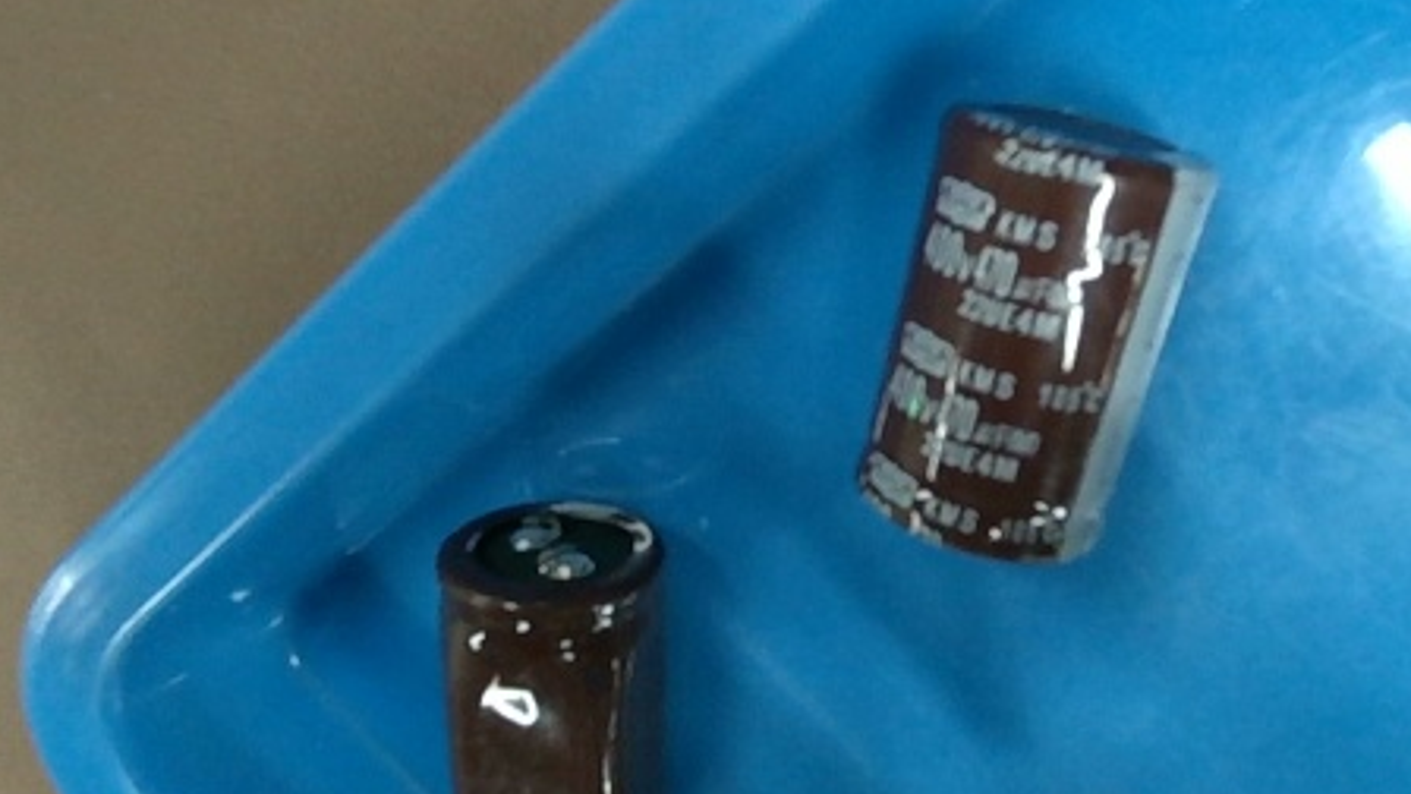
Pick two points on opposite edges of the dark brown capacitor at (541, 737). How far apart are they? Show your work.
Actual span ~ 2.4 cm
Opposite edges: (448, 737), (637, 737)
Apparent span = 637 - 448 = 189 px
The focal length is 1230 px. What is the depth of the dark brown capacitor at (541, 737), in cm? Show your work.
Depth = focal length * actual span / apparent span = 1230 * 2.4 / 189 = 15.6 cm
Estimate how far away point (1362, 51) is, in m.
0.136
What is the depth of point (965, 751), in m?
0.180
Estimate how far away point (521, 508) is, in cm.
17.1
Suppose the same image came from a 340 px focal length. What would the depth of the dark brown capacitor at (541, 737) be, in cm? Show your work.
Depth = focal length * actual span / apparent span = 340 * 2.4 / 189 = 4.3 cm
